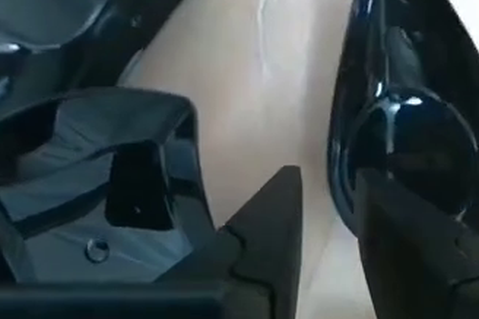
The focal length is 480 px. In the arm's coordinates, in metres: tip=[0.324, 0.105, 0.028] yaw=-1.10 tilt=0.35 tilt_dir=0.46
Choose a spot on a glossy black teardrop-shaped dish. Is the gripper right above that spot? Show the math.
Glossy black teardrop-shaped dish: at (421, 126)
Spot straight below the gripper: (321, 169)
Error right in the picture ≈ 0.024 m
Error up in the picture ≈ 0.012 m
Picture right, in the arm's axes = (cos(yaw), sin(yaw)) = (cos(-1.10), sin(-1.10)) = (0.454, -0.891)
Picture up, in the arm's axes = (-sin(yaw), cos(yaw)) = (0.891, 0.454)
Move = error right × picture right + error up × picture up = 0.024 × (0.454, -0.891) + 0.012 × (0.891, 0.454) = (0.022, -0.016) m
Target = tip + move = (0.324, 0.105) + (0.022, -0.016) = (0.346, 0.089) m
Length of the move = √(0.022² + (-0.016)²) = 0.027 m
Lined up (within 0.02 m)? 0.027 ≥ 0.02, so no
